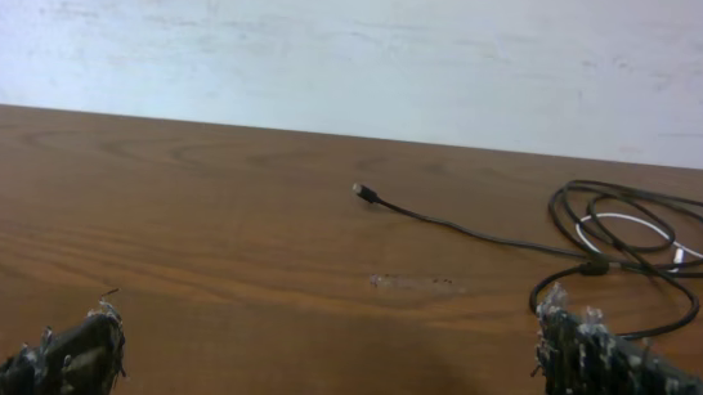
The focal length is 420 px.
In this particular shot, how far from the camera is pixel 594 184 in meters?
0.55

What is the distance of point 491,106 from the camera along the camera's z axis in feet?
1.93

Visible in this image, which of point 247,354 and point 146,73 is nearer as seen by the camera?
point 247,354

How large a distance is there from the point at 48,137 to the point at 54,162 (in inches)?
3.45

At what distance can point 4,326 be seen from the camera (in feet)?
0.91

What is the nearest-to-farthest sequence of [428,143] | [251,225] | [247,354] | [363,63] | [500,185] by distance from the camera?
[247,354] < [251,225] < [500,185] < [363,63] < [428,143]

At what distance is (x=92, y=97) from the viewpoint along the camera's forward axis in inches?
23.57

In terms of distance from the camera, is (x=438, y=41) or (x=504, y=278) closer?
(x=504, y=278)

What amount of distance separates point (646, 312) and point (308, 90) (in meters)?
0.45

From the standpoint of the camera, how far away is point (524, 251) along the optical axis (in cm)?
41.2

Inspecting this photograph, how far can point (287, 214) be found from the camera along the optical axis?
0.43m

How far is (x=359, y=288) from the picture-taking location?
0.35 metres

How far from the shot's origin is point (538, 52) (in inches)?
21.70

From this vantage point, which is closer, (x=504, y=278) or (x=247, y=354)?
(x=247, y=354)

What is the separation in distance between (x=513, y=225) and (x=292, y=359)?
28.2cm

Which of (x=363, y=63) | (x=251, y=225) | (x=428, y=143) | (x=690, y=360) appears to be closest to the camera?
(x=690, y=360)

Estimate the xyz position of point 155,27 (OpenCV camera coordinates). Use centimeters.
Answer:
(-26.5, -22.9, 54.8)

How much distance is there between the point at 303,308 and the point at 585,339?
0.849 ft

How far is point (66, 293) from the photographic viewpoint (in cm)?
30.8

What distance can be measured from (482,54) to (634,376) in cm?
54.2

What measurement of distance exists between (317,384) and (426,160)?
0.37 m

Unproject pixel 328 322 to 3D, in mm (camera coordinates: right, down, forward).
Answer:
(-17, 94, 312)

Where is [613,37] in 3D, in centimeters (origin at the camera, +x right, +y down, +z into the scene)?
(32.5, -19.8, 54.1)
